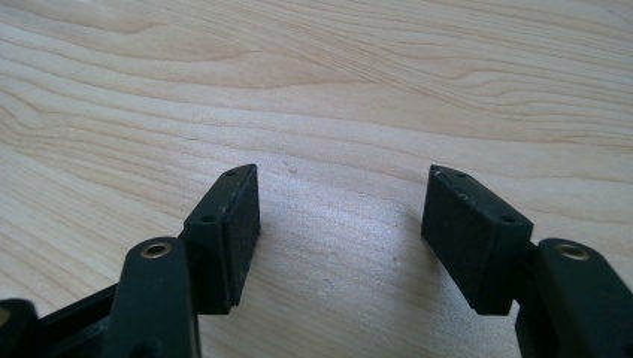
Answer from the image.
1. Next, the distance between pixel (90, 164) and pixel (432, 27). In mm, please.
167
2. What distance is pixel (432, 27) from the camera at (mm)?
162
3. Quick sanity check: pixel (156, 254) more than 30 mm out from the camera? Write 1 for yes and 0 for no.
1
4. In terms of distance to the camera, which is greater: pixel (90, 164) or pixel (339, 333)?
pixel (90, 164)
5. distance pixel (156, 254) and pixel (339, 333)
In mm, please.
63
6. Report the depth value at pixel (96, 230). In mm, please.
115
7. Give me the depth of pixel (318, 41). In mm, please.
157
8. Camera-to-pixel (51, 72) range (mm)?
148
